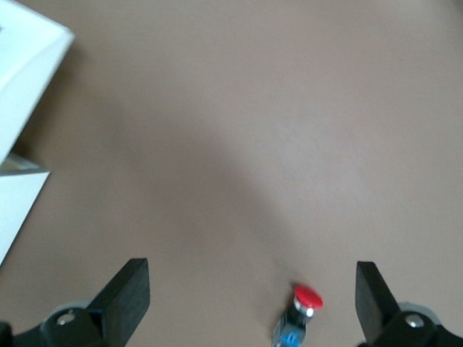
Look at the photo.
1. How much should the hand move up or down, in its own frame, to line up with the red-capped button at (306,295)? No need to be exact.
down by 0.15 m
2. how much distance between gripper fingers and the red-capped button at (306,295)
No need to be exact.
about 0.29 m
